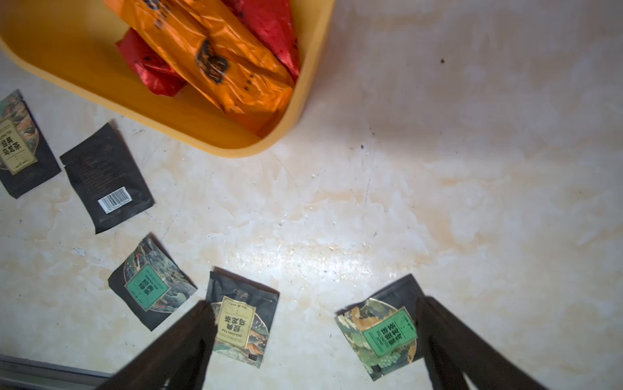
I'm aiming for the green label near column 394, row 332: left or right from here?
Right
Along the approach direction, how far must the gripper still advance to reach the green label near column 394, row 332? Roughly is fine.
Approximately 0.08 m
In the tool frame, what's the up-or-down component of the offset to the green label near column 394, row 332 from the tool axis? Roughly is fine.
0.13 m down
